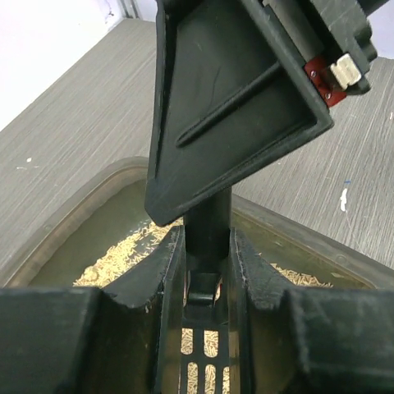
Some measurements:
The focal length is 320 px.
Input: I'd like the distance from the camera to the surface at column 365, row 242.
Output: approx. 331 millimeters
Input: How far into the scene is the scoop located at column 206, row 222, counting from the camera?
Output: approx. 131 millimeters
Input: How far does the surface at column 216, row 21 sit from the surface at column 182, row 35?
Output: approx. 12 millimeters
Input: Give me the depth of the surface at column 216, row 21.
Output: approx. 102 millimeters
Input: What is the Euclidean distance between the scoop located at column 206, row 222 and the surface at column 15, row 63?
Output: approx. 606 millimeters
Input: From the camera's viewpoint, is the surface at column 15, row 63 closer in than the surface at column 277, row 290?
Output: nope
